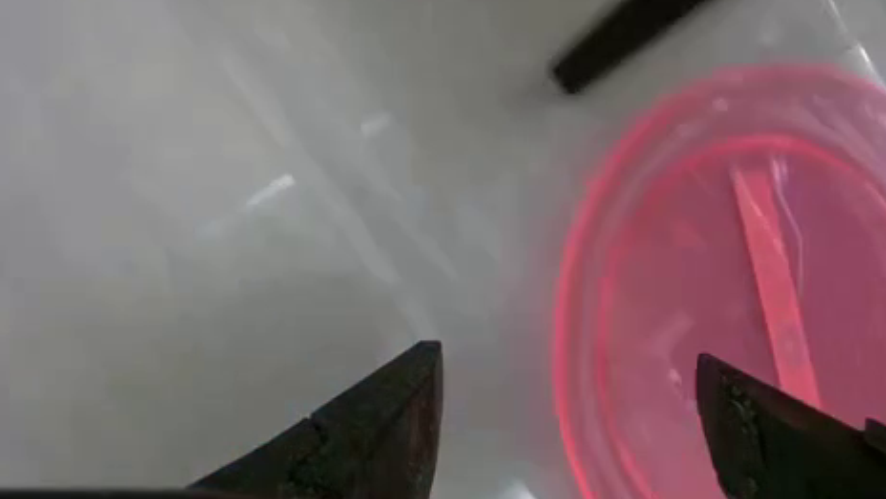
The axial distance from the jaws to the translucent magenta plate located at <785, 310> is 0.058 m.
